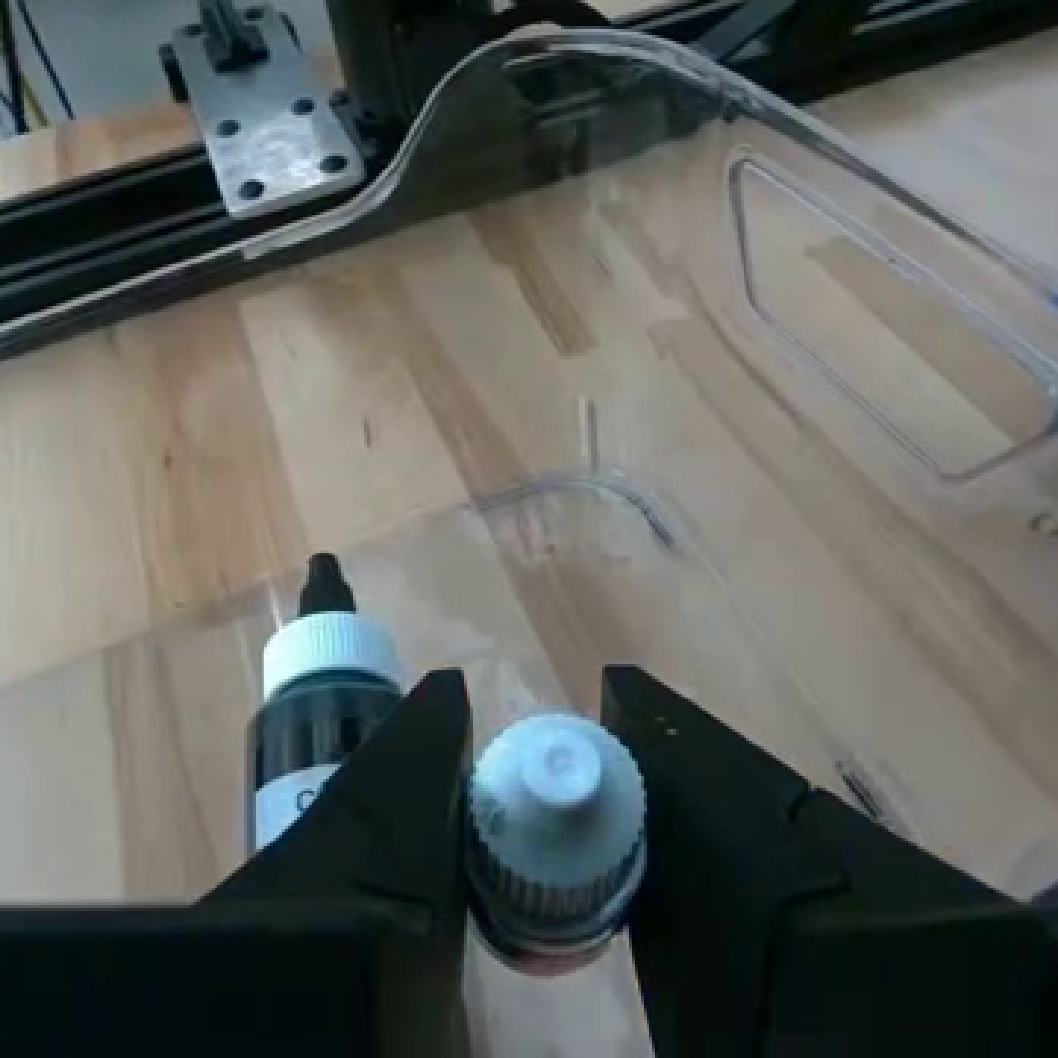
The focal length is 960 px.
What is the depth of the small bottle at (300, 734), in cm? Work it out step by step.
Actual span ≈ 4.7 cm
Opposite edges: (248, 837), (361, 617)
Apparent span = √((361 − 248)² + (837 − 617)²) = 247 px
Distance from the camera = focal length × actual span / apparent span = 960 × 4.7 / 247 = 18.3 cm
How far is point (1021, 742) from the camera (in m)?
0.187
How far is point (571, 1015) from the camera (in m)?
0.167
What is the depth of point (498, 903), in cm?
7.6
